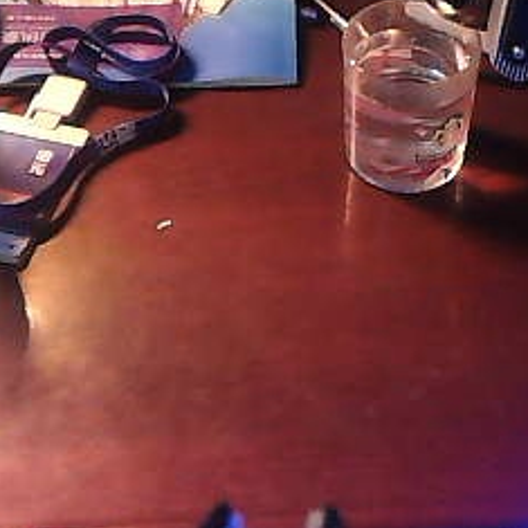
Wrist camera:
Based on the photo, the length of the cup is estimated at 11.6cm.
The cup sits 59.1cm from the camera.
The width of the cup is 7.3cm.
